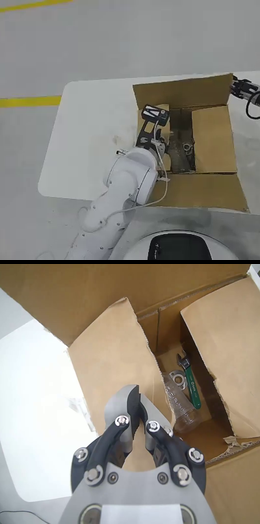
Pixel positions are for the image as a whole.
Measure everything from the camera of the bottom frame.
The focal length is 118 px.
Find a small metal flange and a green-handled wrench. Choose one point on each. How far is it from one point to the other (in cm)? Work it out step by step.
Small metal flange: at (179, 379), depth ≈ 31.6 cm
Green-handled wrench: at (191, 386), depth ≈ 30.3 cm
Gap across the image ≈ 3.5 cm
Depth gap = 31.6 − 30.3 = 1.3 cm
Distance = √(gap across the image² + depth gap²) = √(3.5² + 1.3²) = 3.7 cm
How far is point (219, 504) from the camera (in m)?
0.128
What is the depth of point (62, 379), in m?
0.355
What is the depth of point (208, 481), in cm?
14.0
